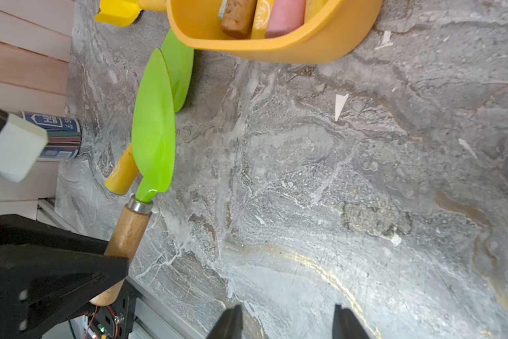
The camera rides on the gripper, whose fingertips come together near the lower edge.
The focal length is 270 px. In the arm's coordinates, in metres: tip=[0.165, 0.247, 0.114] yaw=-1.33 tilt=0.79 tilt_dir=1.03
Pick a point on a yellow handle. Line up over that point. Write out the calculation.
Yellow handle: at (122, 176)
Where the gripper would land: (382, 258)
Offset right in the image ≈ -0.281 m
Offset up in the image ≈ 0.051 m
Image right, in the arm's axes = (cos(yaw), sin(yaw)) = (cos(-1.33), sin(-1.33)) = (0.238, -0.971)
Image up, in the arm's axes = (-sin(yaw), cos(yaw)) = (0.971, 0.238)
Move = offset right × image right + offset up × image up = -0.281 × (0.238, -0.971) + 0.051 × (0.971, 0.238) = (-0.017, 0.285) m
Target = tip + move = (0.165, 0.247) + (-0.017, 0.285) = (0.148, 0.532) m
Distance to move = √((-0.017)² + 0.285²) = 0.286 m
Lined up to begin with (within 0.02 m)? 0.286 ≥ 0.02, so no
